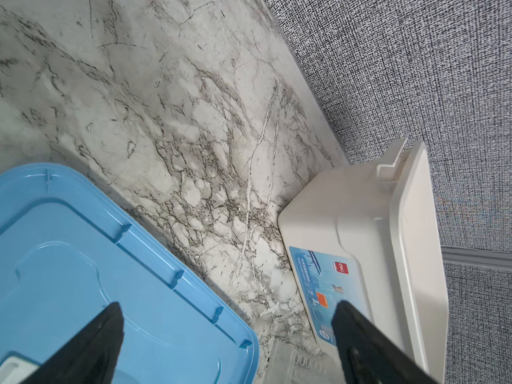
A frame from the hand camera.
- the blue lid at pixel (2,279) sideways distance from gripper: 0.152m to the left
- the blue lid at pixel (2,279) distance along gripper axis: 0.053m
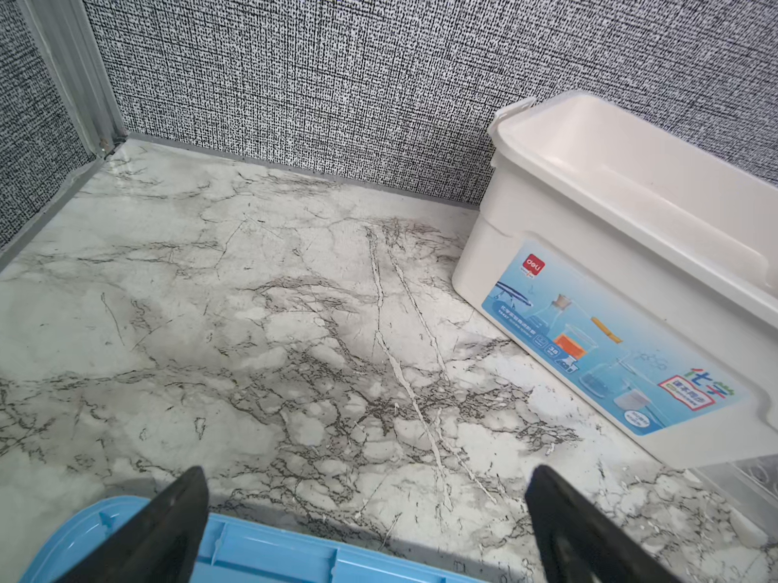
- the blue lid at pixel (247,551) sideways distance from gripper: 0.075m to the left
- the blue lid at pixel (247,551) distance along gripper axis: 0.058m
